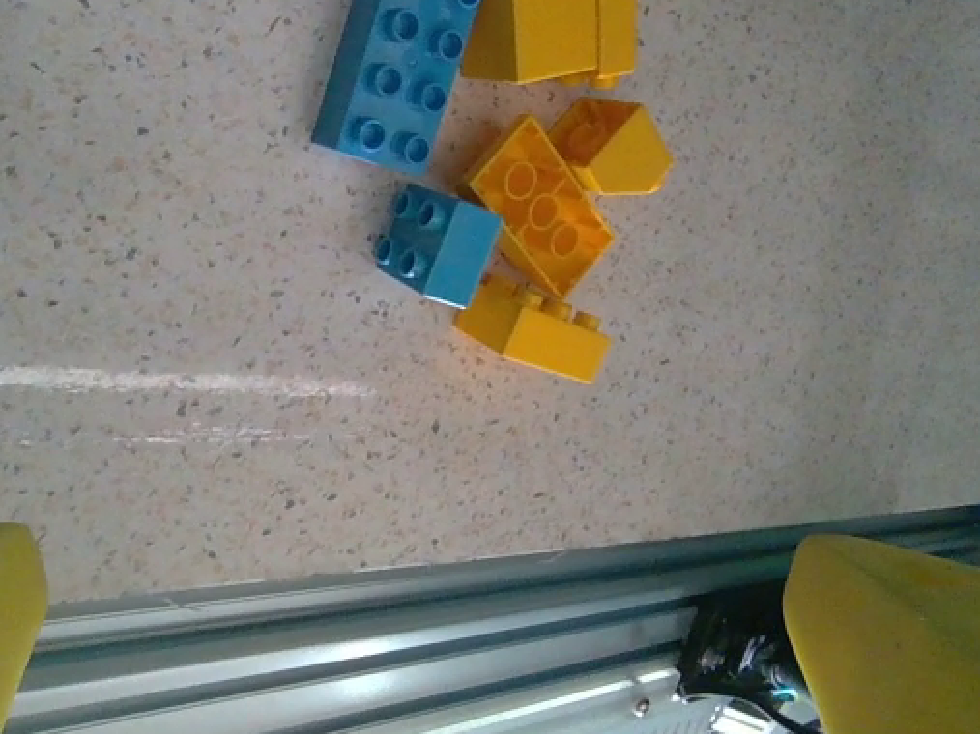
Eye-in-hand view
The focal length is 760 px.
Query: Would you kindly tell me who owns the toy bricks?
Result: Sorry, the photo can't show that.
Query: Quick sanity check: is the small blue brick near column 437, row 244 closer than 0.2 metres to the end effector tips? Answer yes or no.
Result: yes
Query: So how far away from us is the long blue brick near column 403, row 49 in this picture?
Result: around 0.22 metres
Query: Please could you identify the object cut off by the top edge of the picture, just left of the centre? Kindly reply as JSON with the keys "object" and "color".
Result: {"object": "toy building brick", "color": "blue"}
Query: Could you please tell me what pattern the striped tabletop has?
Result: It's actually speckled, not striped.
